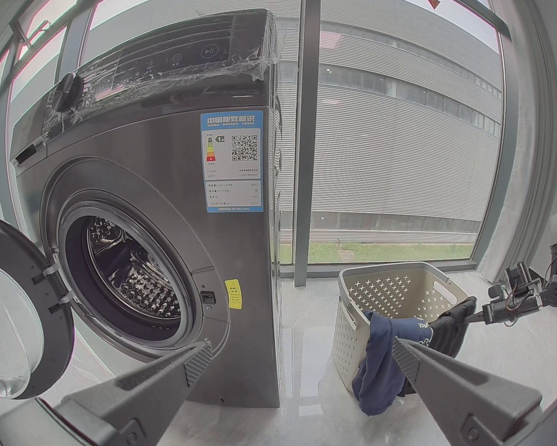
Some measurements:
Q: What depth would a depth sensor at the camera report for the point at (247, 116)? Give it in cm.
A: 18.9 cm
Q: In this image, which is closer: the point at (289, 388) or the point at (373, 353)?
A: the point at (373, 353)
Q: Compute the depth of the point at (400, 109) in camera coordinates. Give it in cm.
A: 82.8 cm
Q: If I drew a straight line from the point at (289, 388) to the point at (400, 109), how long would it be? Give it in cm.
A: 134.8 cm
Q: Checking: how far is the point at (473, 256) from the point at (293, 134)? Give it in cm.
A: 167.5 cm
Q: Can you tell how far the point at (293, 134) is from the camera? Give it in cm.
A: 84.8 cm
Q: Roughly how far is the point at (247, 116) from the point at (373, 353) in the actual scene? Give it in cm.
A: 44.9 cm
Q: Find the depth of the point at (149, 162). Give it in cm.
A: 20.8 cm
